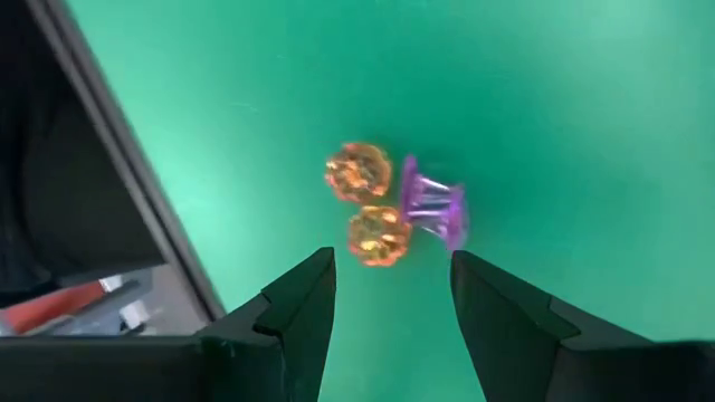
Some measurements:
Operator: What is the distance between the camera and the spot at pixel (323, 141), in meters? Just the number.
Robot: 0.13
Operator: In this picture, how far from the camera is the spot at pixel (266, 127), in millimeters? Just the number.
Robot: 134
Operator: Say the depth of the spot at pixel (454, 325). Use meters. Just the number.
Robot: 0.13
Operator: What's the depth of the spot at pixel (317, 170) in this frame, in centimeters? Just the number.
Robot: 13
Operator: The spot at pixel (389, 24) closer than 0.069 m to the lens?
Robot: no
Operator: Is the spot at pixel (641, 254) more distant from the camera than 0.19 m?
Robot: no
